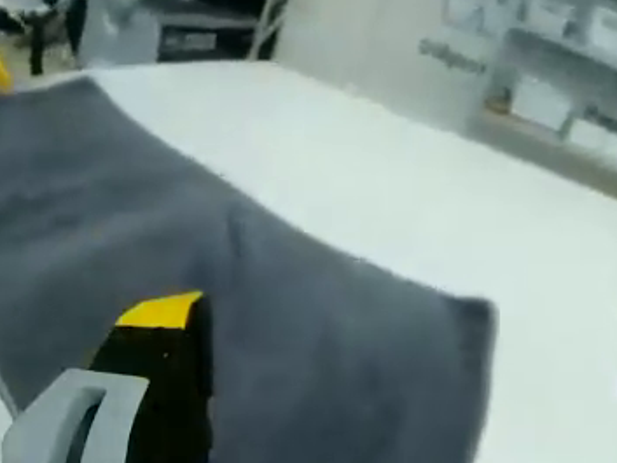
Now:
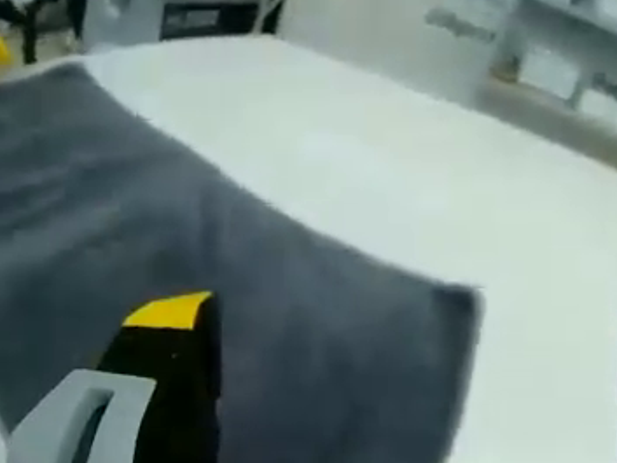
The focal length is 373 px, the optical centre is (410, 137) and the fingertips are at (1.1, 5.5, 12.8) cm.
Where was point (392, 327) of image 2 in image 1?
[411, 337]
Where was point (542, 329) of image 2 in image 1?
[551, 340]
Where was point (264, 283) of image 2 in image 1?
[284, 292]
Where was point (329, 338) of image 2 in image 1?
[353, 344]
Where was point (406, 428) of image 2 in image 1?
[434, 429]
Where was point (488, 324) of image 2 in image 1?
[502, 336]
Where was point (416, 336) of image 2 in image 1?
[435, 345]
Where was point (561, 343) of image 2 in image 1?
[569, 352]
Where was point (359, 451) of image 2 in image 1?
[391, 451]
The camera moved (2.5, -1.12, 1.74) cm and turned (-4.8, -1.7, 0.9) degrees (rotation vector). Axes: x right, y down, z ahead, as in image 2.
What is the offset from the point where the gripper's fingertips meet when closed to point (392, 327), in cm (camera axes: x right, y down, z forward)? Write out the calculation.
Match in image 1: (411, 337)
Lens distortion: too large to triangulate
Estimated depth ≈ 26.2 cm
Right of the camera ≈ -1.4 cm
Down from the camera ≈ 14.8 cm
From the fingertips = (right, down, depth) − fingertips = (-1.4, 14.8, 26.2) − (1.1, 5.5, 12.8) = (-2.5, 9.3, 13.4) cm
Between the fingers? no
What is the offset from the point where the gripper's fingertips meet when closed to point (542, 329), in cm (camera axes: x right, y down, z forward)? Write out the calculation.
Match in image 1: (551, 340)
Lens distortion: too large to triangulate
Estimated depth ≈ 30.7 cm
Right of the camera ≈ 12.6 cm
Down from the camera ≈ 18.5 cm
From the fingertips = (right, down, depth) − fingertips = (12.6, 18.5, 30.7) − (1.1, 5.5, 12.8) = (11.5, 13.0, 17.9) cm
Between the fingers? no
